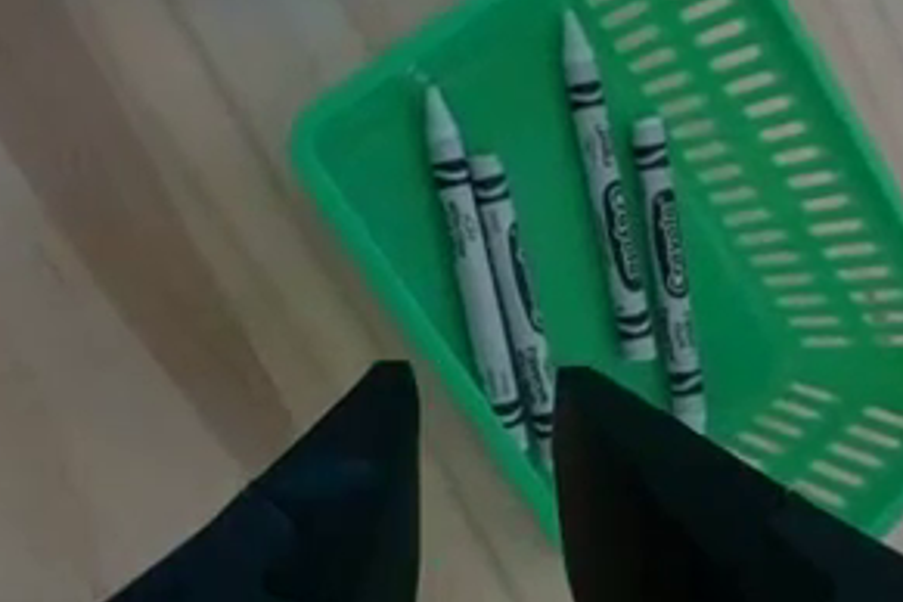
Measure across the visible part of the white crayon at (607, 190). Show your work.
True span: about 9.2 cm
Opposite edges: (571, 12), (642, 362)
Span in the image = sqrt((642 - 571)^2 + (362 - 12)^2) = 357 px
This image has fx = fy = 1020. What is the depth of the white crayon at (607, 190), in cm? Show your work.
Depth = focal length * true span / span in the image = 1020 * 9.2 / 357 = 26.3 cm
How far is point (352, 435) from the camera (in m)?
0.09
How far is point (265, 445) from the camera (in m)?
0.24
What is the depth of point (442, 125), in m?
0.24
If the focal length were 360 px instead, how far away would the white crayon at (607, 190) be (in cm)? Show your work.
Depth = focal length * true span / span in the image = 360 * 9.2 / 357 = 9.3 cm
